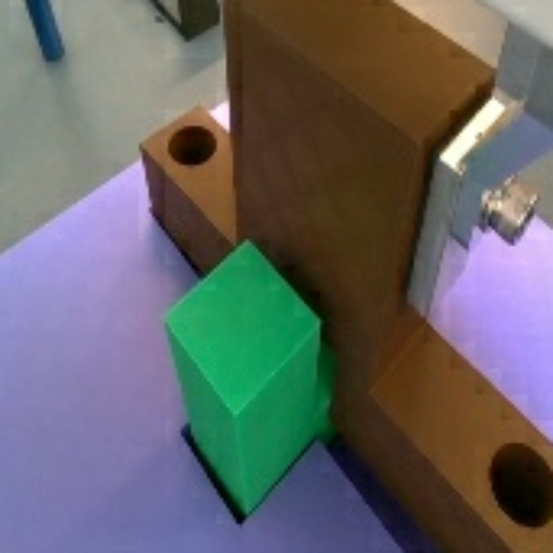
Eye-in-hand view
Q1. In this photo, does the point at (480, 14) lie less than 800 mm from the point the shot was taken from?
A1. Yes

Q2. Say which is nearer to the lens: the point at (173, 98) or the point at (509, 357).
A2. The point at (509, 357)

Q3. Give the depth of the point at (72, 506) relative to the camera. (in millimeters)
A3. 167 mm

